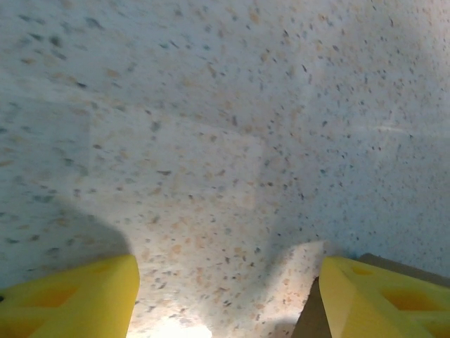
**Distance between end-effector fingertips and the plain brown cardboard box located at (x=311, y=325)? A rough figure will do.**
The plain brown cardboard box is 78 millimetres away.

